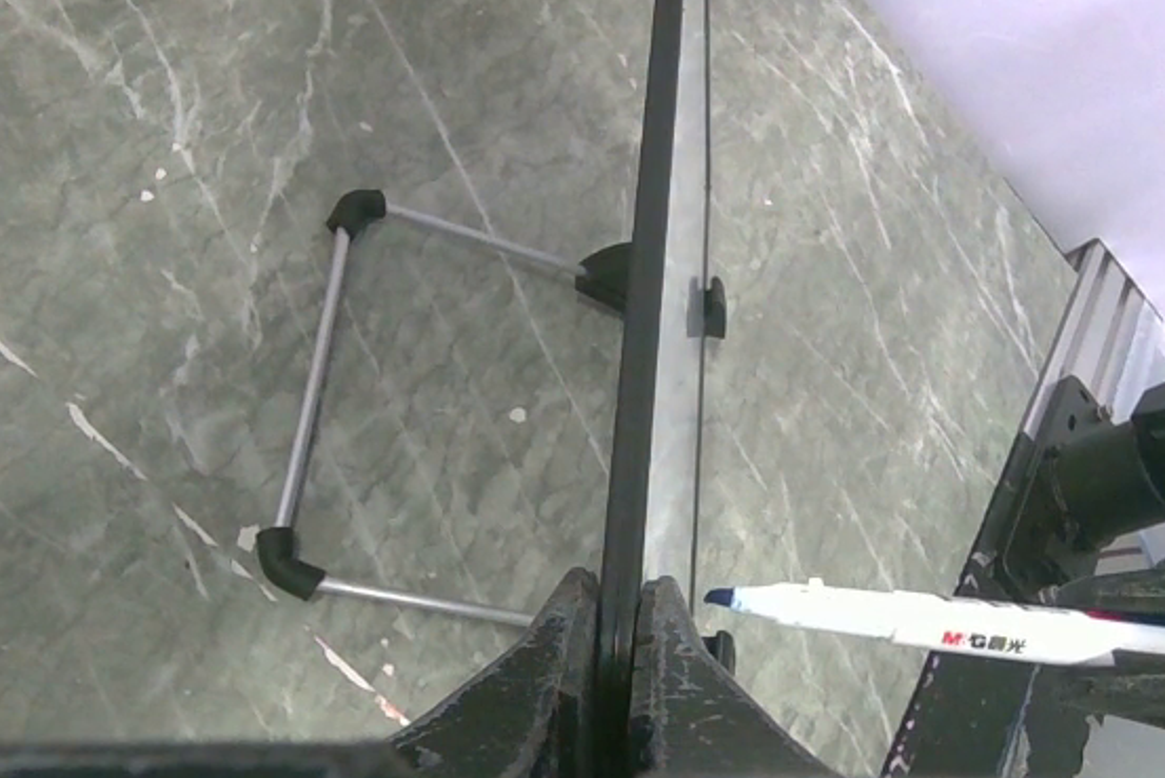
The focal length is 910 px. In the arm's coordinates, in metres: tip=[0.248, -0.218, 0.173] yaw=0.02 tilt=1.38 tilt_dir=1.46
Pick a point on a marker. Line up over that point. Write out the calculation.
Marker: at (991, 629)
Where the gripper would land: (335, 741)
Offset right in the image: about 0.062 m
Offset up in the image: about 0.000 m
Image right, in the arm's axes = (cos(yaw), sin(yaw)) = (cos(0.02), sin(0.02)) = (1.000, 0.020)
Image up, in the arm's axes = (-sin(yaw), cos(yaw)) = (-0.020, 1.000)
Move = offset right * image right + offset up * image up = 0.062 * (1.000, 0.020) + 0.000 * (-0.020, 1.000) = (0.062, 0.001) m
Goal = tip + move = (0.248, -0.218) + (0.062, 0.001) = (0.310, -0.217) m
Length of the move = sqrt(0.062^2 + 0.001^2) = 0.062 m
Already lined up (within 0.02 m)? 0.062 >= 0.02, so no
